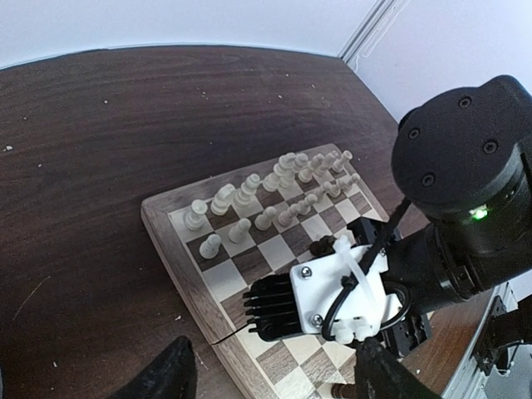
Q1. Would the hand remain short of the pawn @ x=209, y=248 following a 2 inches forward move along its axis? Yes or no?
A1. Yes

Q2. Is the pawn @ x=209, y=248 left or right of the robot hand?
A2. left

Q3. What translation of the gripper, in its own frame, lands the fingertips on the board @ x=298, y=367, in inches? Leave out the unit. Positive means left and up and forward.
A3. [-0.8, -5.3, 3.2]

